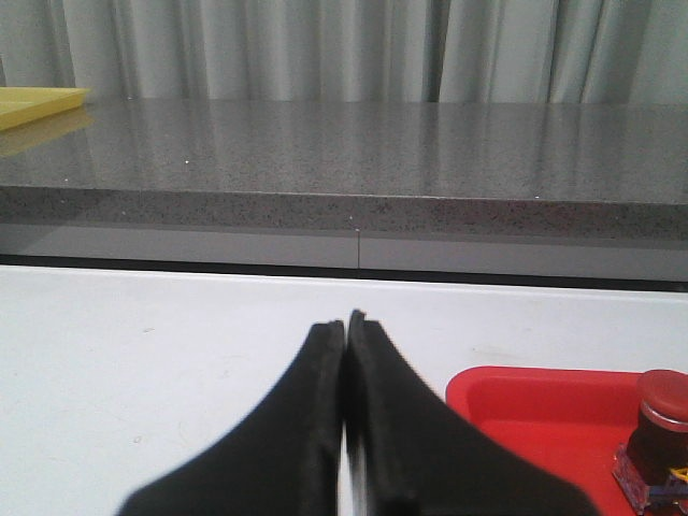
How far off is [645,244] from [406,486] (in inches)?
21.73

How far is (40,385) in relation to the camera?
0.42 m

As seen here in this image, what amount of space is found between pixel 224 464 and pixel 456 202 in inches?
18.88

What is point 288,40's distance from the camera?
1016 mm

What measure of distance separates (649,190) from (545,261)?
126 millimetres

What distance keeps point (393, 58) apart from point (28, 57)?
0.72 meters

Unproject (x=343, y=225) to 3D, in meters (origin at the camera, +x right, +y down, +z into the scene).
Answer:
(-0.002, -0.009, 0.550)

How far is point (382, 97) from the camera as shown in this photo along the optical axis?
3.511 ft

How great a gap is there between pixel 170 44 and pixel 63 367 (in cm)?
80.2

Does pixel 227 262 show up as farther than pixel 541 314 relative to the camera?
Yes

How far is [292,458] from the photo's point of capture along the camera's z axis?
2.66 inches

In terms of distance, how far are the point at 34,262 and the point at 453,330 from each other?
47.4 centimetres

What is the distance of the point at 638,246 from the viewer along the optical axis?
1.744ft

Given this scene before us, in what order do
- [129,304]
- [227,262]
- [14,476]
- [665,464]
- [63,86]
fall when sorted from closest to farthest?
[665,464] < [14,476] < [129,304] < [227,262] < [63,86]

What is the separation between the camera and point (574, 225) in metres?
0.52

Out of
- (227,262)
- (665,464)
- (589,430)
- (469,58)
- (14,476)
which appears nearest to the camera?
(665,464)

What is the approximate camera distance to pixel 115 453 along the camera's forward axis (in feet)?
1.16

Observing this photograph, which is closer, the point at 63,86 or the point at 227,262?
the point at 227,262

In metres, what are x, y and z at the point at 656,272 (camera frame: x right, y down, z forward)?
(0.320, 0.039, 0.547)

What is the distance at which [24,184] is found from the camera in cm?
57.5

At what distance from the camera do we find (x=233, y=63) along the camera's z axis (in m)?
1.06

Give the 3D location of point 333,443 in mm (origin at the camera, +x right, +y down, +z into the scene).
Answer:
(-2, 32, 80)

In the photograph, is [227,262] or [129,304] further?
[227,262]
